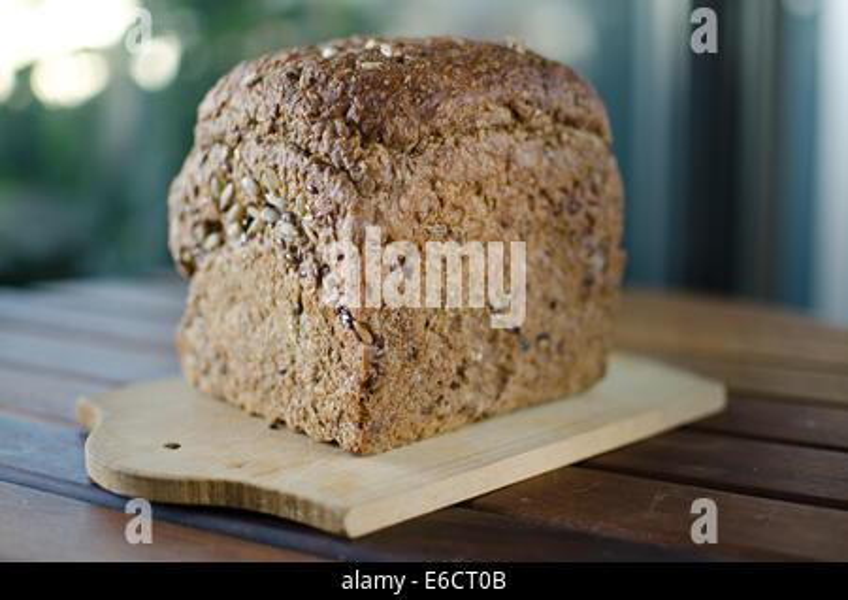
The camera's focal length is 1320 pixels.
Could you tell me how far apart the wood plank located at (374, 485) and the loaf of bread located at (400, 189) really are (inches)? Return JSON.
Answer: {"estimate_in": 5}
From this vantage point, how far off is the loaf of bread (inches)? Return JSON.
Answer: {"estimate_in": 20}
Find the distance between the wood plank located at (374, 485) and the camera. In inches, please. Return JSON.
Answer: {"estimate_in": 19}
